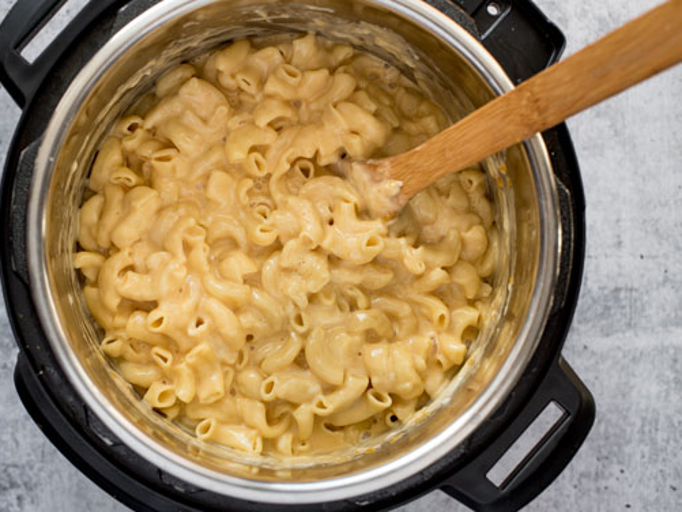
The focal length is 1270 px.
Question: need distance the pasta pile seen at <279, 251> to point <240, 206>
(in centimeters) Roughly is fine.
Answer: Around 3 cm.

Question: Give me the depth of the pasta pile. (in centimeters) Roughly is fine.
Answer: Around 64 cm.

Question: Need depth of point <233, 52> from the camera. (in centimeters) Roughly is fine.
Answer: Around 65 cm.

